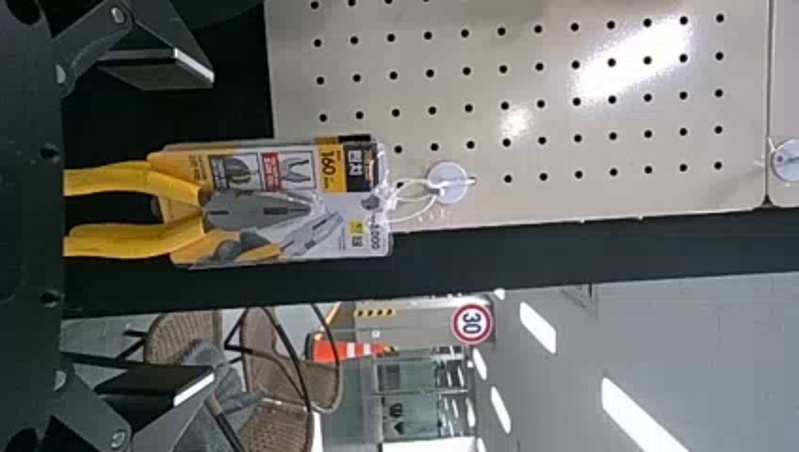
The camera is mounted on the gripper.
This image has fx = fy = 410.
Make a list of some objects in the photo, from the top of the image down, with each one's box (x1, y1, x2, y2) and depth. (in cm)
beige metal pegboard: [268, 0, 769, 230]; 32.7 cm
round speed limit sign: [452, 303, 494, 345]; 478.8 cm
ceiling light: [520, 303, 556, 354]; 449.1 cm
brown wicker chair: [239, 309, 343, 412]; 172.6 cm
ceiling light: [601, 379, 688, 452]; 268.4 cm
ceiling light: [490, 386, 511, 433]; 486.6 cm

